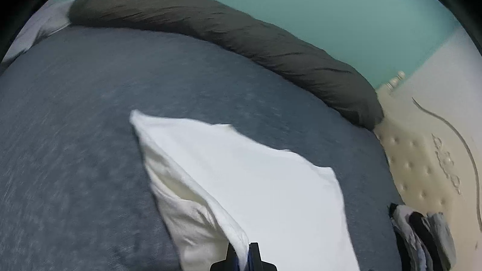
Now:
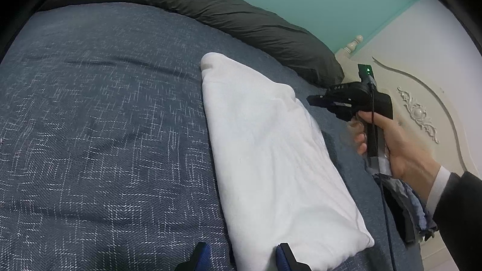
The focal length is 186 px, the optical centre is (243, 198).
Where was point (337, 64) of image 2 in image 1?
[379, 106]
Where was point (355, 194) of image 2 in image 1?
[367, 249]
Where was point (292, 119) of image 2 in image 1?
[325, 205]
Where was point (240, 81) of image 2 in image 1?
[294, 175]
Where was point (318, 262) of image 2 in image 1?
out of view
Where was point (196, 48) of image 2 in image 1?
[257, 117]
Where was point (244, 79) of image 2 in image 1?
[296, 171]
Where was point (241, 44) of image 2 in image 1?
[292, 90]
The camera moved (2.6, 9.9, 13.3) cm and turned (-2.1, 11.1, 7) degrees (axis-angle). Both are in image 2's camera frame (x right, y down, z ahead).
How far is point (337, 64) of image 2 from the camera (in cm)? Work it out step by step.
In image 1: (379, 106)
Lens distortion: too large to triangulate
Depth ≈ 75.4 cm
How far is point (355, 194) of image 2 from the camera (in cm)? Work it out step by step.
In image 1: (367, 249)
Lens distortion: too large to triangulate
Depth ≈ 36.0 cm
